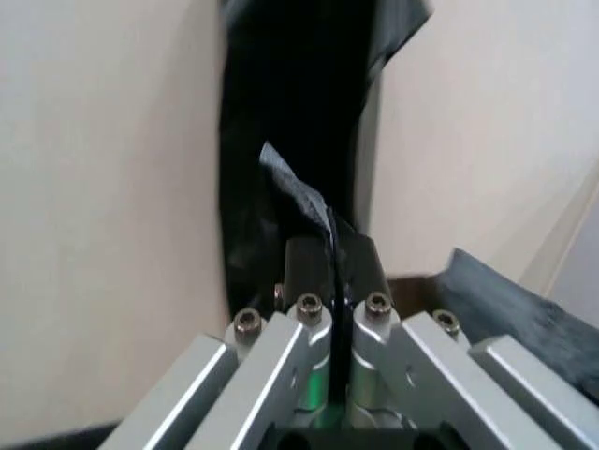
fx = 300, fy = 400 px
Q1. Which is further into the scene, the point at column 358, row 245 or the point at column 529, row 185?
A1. The point at column 529, row 185

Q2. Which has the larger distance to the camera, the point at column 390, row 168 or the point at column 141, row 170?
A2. The point at column 390, row 168

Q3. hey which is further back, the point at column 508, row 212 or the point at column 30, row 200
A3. The point at column 508, row 212

